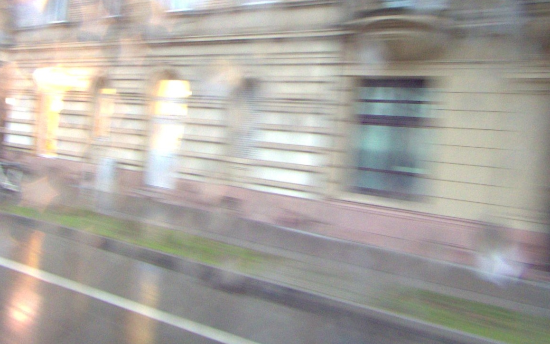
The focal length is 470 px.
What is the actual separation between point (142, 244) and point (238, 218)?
4.04 m

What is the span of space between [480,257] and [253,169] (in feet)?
19.2

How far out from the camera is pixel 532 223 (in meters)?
8.11

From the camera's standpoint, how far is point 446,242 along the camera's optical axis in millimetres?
9039

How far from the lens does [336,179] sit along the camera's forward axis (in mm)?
10553

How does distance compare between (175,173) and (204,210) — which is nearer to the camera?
(204,210)

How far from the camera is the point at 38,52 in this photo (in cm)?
1727

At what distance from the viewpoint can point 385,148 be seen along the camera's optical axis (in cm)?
1052

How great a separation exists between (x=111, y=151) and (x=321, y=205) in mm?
7716

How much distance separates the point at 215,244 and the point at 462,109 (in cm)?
536

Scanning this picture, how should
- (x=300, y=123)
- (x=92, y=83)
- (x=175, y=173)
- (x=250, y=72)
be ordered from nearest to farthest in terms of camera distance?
(x=300, y=123), (x=250, y=72), (x=175, y=173), (x=92, y=83)

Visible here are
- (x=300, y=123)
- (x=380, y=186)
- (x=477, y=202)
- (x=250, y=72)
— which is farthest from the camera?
(x=250, y=72)

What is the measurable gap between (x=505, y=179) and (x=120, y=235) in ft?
23.3

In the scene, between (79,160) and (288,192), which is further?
(79,160)

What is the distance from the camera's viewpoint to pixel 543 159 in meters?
8.35

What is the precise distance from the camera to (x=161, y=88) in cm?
1446

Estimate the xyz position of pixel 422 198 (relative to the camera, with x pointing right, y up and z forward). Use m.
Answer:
(3.10, -0.55, 9.81)

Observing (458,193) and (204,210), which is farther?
(204,210)

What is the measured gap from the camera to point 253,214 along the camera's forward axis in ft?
38.3

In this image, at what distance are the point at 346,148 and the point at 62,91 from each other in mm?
10871

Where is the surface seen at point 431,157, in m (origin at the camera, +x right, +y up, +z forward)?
(3.11, 0.27, 9.29)

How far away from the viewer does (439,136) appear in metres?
9.29

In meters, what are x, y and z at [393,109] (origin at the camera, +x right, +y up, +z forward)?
(2.65, 1.34, 10.46)
